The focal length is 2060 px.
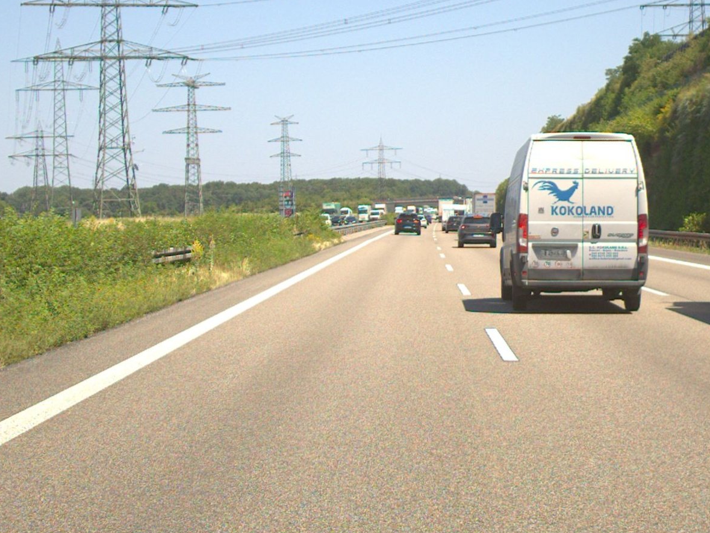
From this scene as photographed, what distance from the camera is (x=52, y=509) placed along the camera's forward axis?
1057 cm

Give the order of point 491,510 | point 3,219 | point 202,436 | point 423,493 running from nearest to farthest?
1. point 491,510
2. point 423,493
3. point 202,436
4. point 3,219

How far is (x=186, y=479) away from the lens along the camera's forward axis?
11779 millimetres

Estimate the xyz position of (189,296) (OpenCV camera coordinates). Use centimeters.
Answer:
(-278, 50, 3491)

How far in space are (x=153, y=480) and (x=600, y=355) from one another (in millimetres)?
11001

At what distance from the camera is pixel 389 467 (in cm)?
1239

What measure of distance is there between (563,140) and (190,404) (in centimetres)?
1459

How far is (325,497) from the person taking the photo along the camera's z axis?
11120 millimetres

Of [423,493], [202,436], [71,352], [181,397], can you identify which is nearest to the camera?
[423,493]

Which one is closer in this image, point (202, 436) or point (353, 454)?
point (353, 454)

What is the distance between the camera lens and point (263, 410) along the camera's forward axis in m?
15.8

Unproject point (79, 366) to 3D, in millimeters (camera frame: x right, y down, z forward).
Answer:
(-2708, 980, 20356)

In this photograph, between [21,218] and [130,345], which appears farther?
[21,218]

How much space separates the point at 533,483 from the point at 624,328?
15.5m

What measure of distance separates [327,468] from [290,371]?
7.29 meters

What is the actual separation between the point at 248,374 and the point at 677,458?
735 cm

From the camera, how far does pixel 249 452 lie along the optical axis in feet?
43.2

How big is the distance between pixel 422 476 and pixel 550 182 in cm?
1827

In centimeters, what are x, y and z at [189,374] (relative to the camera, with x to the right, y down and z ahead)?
(-156, 101, 1954)

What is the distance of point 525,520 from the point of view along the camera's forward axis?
33.8ft

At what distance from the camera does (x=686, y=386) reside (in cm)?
1814

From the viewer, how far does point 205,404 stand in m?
16.4

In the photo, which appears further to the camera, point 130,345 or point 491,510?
point 130,345
